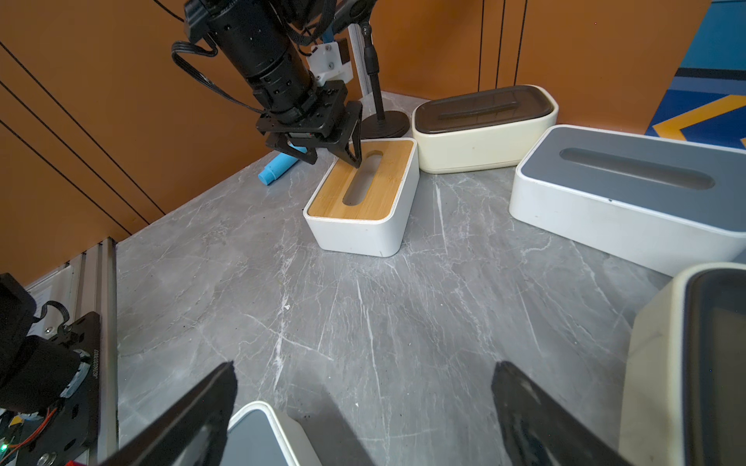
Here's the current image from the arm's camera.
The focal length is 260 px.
- How much farther forward along the approach axis is the bamboo-lidded tissue box near 363,189 than the fingertips?
- 29.4cm
- How much left-right adjustment before the fingers are lined up with the bamboo-lidded tissue box near 363,189?
- 0.5cm to the left
